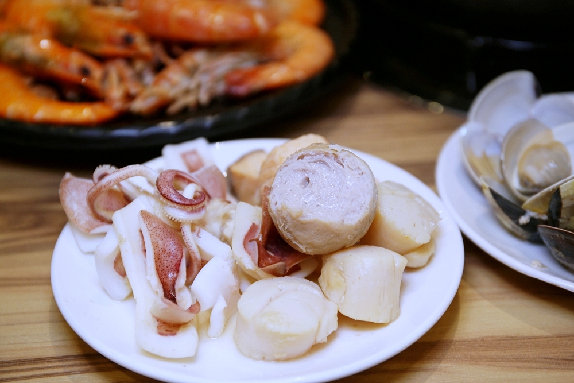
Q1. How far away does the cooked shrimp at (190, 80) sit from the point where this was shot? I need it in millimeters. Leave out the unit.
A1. 348

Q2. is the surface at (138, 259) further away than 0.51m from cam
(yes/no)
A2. no

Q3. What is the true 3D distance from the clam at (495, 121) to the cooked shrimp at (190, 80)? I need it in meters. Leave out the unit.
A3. 0.153

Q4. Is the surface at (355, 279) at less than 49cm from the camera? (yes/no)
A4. yes

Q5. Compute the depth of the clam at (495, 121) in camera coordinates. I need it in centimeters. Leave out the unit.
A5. 29.0

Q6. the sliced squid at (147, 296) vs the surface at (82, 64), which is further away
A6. surface at (82, 64)

